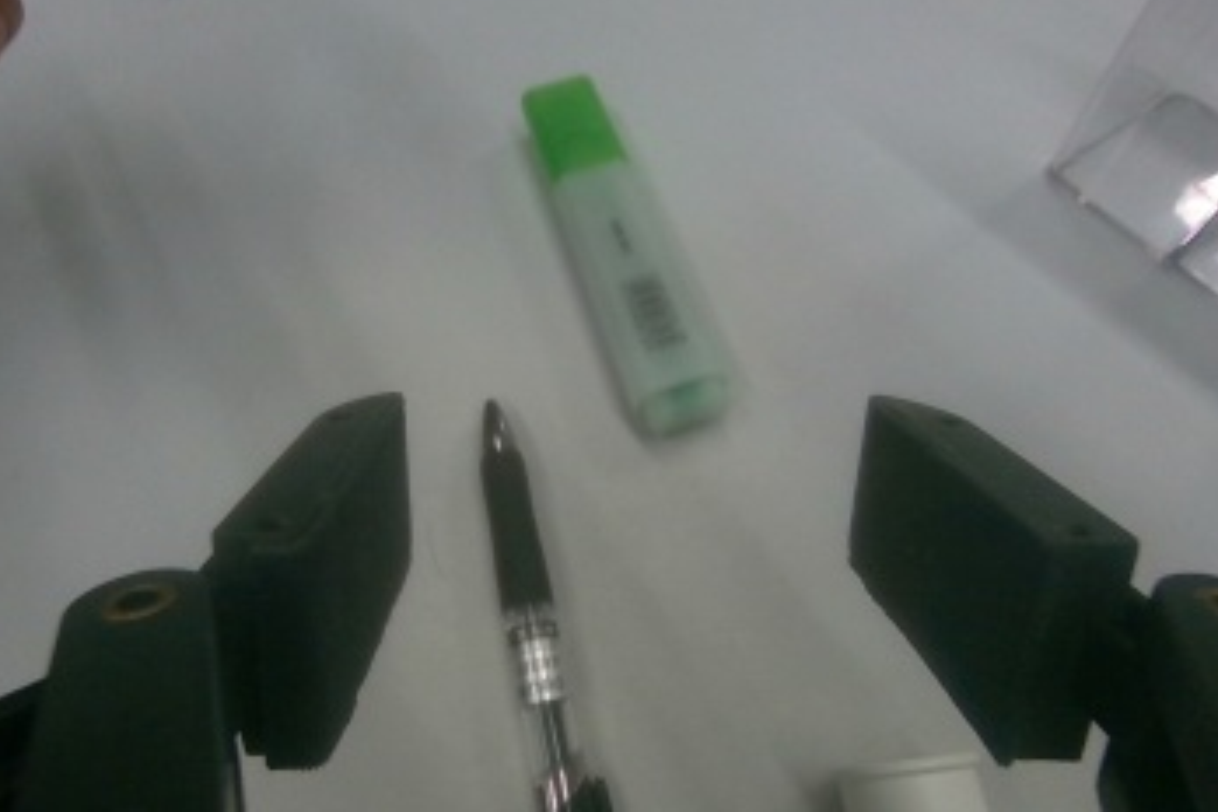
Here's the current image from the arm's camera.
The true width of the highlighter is 28 mm.
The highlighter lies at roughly 194 mm from the camera.
